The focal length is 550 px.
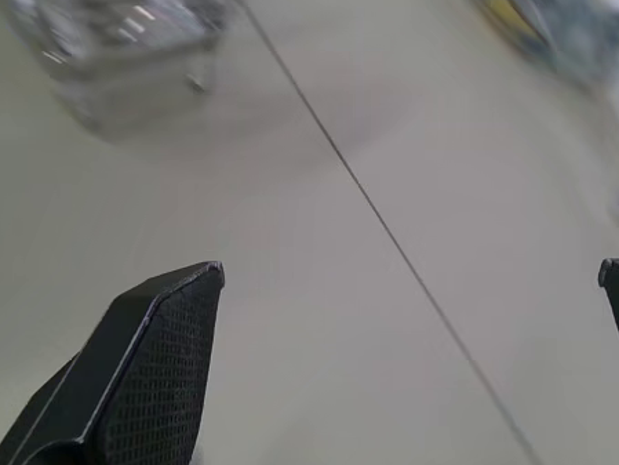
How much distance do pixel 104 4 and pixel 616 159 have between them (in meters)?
0.39

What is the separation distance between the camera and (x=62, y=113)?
23.1 cm

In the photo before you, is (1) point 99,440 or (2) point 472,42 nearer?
(1) point 99,440

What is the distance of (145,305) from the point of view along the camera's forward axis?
0.07m

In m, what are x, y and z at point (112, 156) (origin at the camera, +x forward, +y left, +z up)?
(0.234, 0.083, 0.032)

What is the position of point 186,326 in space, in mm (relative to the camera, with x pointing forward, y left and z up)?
(84, 19, -14)

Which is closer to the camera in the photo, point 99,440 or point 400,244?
point 99,440

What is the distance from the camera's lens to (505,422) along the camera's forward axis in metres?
0.27

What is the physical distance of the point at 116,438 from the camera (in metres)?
0.06

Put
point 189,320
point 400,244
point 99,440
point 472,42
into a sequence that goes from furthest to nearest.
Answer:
point 472,42 > point 400,244 > point 189,320 > point 99,440

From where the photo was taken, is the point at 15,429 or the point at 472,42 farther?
the point at 472,42

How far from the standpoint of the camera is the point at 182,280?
0.09 meters

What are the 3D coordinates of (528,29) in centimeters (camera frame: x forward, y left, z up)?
(43.8, -17.8, 16.5)

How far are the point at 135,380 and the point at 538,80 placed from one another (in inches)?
18.89

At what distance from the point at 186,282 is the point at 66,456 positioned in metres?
0.03

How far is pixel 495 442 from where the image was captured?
0.26 metres

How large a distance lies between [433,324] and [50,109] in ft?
0.67

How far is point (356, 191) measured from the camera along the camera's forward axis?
298 mm

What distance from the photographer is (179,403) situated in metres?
0.08

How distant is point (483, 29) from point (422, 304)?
11.85 inches

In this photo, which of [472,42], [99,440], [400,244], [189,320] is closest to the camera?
[99,440]

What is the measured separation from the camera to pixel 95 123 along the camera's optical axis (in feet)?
0.77

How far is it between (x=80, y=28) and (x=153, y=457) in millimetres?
199
